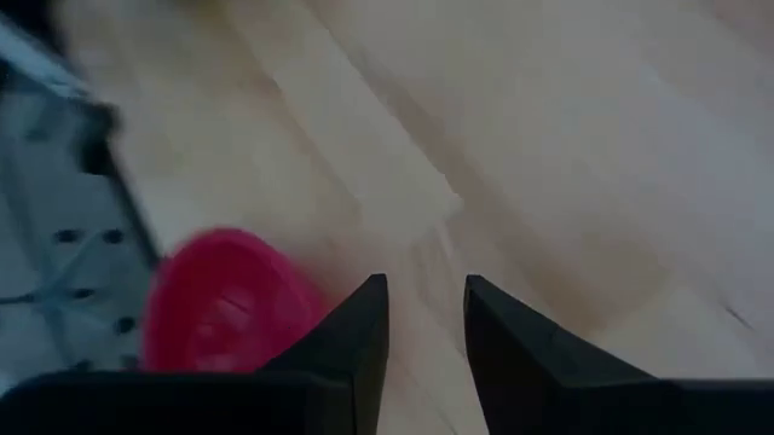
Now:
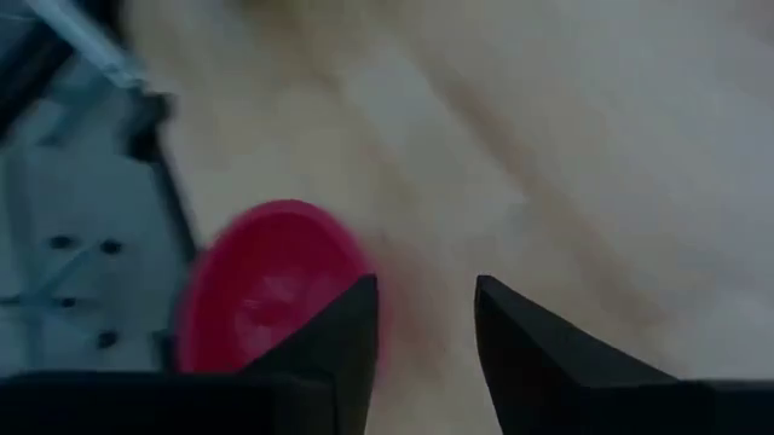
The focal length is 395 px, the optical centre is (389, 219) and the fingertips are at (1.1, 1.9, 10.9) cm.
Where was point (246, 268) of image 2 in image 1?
[196, 291]
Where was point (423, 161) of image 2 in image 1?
[361, 164]
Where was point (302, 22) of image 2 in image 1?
[233, 18]
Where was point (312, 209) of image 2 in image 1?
[245, 236]
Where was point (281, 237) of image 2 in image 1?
[223, 261]
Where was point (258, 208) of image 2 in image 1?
[199, 235]
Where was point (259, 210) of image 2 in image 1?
[201, 237]
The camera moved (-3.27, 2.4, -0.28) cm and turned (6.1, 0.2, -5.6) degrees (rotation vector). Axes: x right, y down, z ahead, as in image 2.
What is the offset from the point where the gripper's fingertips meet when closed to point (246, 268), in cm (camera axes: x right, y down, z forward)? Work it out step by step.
Match in image 1: (196, 291)
Lens distortion: small
Corrected for the turn = (196, 291) rotated by (-6.1, -0.2, 5.6) degrees = (181, 316)
Disparity in x = 181 − 246 = -65 px
Pixels from centre = 181 − 389 = -208 px
Depth = (focal length × move right − pixels from centre × move ahead) ÷ disparity = (395 × (-3.27) − (-208) × (-0.28)) ÷ (-65) = (-1291.65 − 58.24) ÷ (-65) = -1349.89 ÷ (-65) = 20.8 cm
Right of the camera = (x − centre x) × depth ÷ focal length = (246 − 389) × 20.8 ÷ 395 = -7.5 cm
Down from the camera = (y − centre y) × depth ÷ focal length = (268 − 219) × 20.8 ÷ 395 = 2.6 cm
Offset = (right, down, depth) − fingertips = (-7.5, 2.6, 20.8) − (1.1, 1.9, 10.9) = (-8.6, 0.7, 9.9) cm
Between the fingers? no
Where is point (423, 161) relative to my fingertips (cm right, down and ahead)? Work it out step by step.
Match in image 1: (361, 164)
Lens distortion: small
Corrected for the turn = (361, 164) rotated by (-6.1, -0.2, 5.6) degrees = (363, 204)
Disparity in x = 363 − 423 = -60 px
Pixels from centre = 363 − 389 = -26 px
Depth = (focal length × move right − pixels from centre × move ahead) ÷ disparity = (395 × (-3.27) − (-26) × (-0.28)) ÷ (-60) = (-1291.65 − 7.28) ÷ (-60) = -1298.93 ÷ (-60) = 21.6 cm
Right of the camera = (x − centre x) × depth ÷ focal length = (423 − 389) × 21.6 ÷ 395 = 1.9 cm
Down from the camera = (y − centre y) × depth ÷ focal length = (161 − 219) × 21.6 ÷ 395 = -3.2 cm
Offset = (right, down, depth) − fingertips = (1.9, -3.2, 21.6) − (1.1, 1.9, 10.9) = (0.8, -5.1, 10.7) cm
Between the fingers? no
